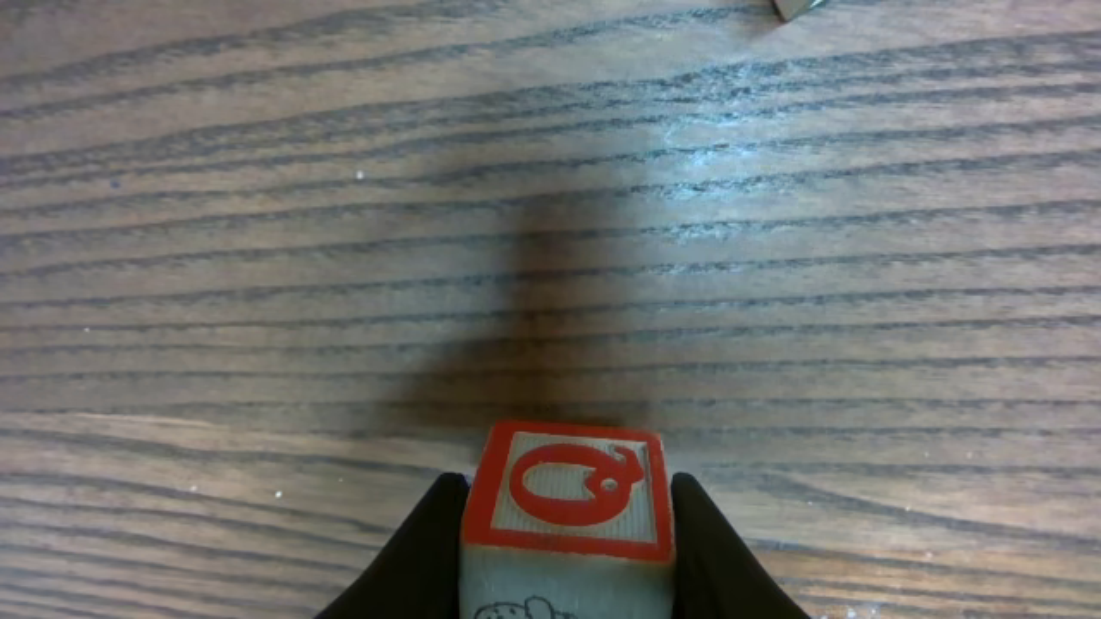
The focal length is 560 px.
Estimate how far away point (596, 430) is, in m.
0.094
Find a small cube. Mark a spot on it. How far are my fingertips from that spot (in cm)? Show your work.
Where the fingertips would meet: pixel (546, 508), depth: about 9.5 cm
Small cube: pixel (568, 518), depth: about 7.7 cm
Ahead = object depth - fingertip depth = 7.7 - 9.5 = -1.8 cm
Right of the fingertips: about 0.3 cm
Down from the fingertips: about -0.5 cm
Straight-line distance = sqrt(ahead^2 + right^2 + down^2) = sqrt((-1.8)^2 + 0.3^2 + (-0.5)^2) = 1.9 cm
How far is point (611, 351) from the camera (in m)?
0.114
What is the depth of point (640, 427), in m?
0.116
